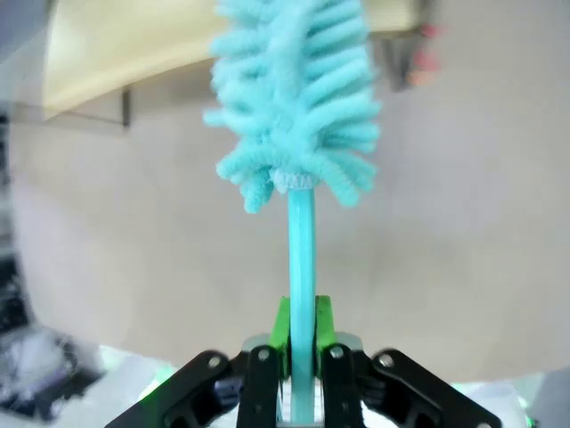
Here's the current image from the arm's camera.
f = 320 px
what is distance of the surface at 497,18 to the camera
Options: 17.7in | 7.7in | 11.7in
11.7in

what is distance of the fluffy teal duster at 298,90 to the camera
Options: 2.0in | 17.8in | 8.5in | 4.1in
4.1in

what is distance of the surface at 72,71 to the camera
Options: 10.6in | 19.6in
10.6in

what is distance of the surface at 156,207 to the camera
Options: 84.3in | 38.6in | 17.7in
17.7in

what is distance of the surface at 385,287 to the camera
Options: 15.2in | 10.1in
15.2in

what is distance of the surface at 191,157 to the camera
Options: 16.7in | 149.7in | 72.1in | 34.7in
16.7in

